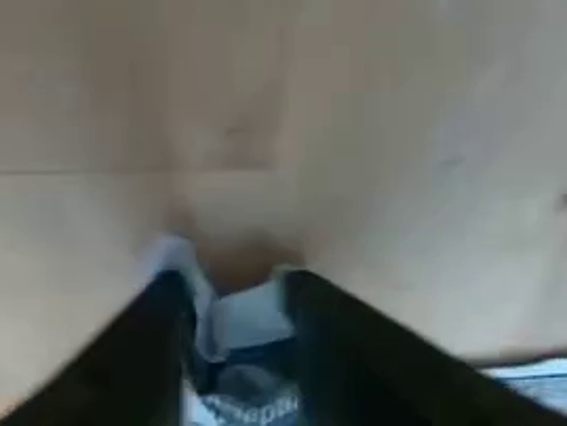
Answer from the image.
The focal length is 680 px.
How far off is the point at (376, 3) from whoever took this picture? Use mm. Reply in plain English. Around 83mm.
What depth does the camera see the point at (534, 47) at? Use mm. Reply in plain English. 91mm.
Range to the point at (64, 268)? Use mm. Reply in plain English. 101mm or so.
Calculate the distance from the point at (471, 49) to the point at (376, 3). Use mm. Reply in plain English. approx 14mm
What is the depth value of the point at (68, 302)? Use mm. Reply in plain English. 105mm from the camera.
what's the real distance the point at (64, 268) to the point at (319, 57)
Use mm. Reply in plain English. roughly 49mm
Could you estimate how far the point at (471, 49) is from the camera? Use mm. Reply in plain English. Estimated at 89mm.
